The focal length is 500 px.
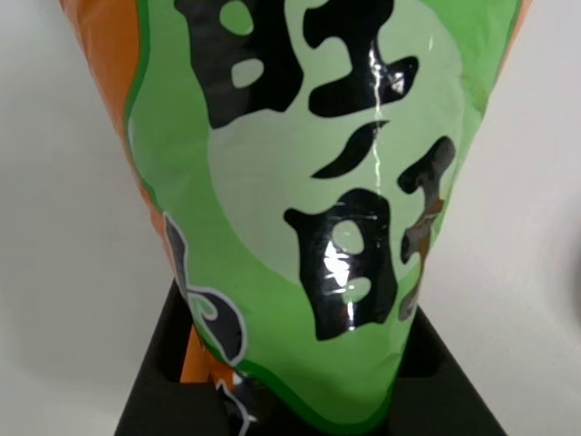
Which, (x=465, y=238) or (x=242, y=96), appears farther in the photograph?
(x=465, y=238)

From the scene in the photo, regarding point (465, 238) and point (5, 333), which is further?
point (5, 333)

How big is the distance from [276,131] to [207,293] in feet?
0.08

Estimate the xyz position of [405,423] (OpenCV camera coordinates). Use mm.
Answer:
(17, 30, 74)

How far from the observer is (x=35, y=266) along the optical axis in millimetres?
220

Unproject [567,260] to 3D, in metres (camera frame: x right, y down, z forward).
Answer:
(0.102, 0.016, 0.194)

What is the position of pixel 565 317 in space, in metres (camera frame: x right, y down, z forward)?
(0.101, 0.037, 0.193)

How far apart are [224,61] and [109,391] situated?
0.19 metres

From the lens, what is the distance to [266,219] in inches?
2.52

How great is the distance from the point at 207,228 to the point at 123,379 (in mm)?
173

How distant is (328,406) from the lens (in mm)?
70

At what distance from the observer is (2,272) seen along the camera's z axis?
222mm

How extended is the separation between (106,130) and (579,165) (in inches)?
7.52

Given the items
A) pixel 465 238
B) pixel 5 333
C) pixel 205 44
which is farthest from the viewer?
pixel 5 333

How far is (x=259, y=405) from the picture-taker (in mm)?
71

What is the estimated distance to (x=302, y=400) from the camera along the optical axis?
0.229ft

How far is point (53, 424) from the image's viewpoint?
0.21m

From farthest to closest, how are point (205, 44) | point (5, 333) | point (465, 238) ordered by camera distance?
point (5, 333) → point (465, 238) → point (205, 44)

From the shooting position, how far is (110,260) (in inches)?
8.50

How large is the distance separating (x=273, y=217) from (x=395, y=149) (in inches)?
0.68

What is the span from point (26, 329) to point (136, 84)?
0.647 feet

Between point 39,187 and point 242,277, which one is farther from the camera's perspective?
point 39,187

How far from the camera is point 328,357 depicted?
0.224ft
